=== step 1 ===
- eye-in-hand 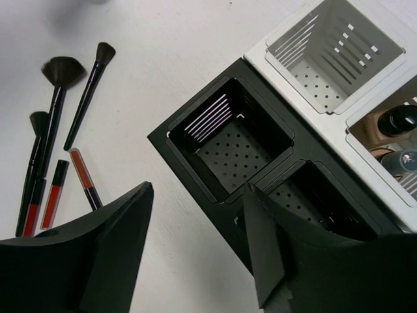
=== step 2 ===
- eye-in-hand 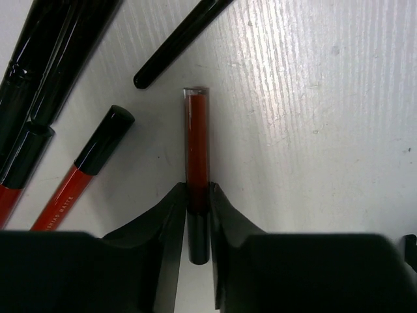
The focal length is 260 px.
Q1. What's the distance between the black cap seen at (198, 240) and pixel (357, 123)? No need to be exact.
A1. 105 millimetres or so.

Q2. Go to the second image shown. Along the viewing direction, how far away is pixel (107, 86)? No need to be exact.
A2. The camera is 127 millimetres from pixel (107, 86).

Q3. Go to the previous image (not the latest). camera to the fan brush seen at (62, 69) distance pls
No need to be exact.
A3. Depth: 384 millimetres.

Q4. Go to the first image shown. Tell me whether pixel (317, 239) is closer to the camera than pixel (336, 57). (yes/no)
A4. Yes

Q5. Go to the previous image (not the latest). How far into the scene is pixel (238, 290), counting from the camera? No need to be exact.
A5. Approximately 317 millimetres.

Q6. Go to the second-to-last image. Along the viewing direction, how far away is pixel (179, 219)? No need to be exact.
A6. The depth is 340 millimetres.

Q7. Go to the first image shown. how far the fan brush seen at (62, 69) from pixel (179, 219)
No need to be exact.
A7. About 288 millimetres apart.

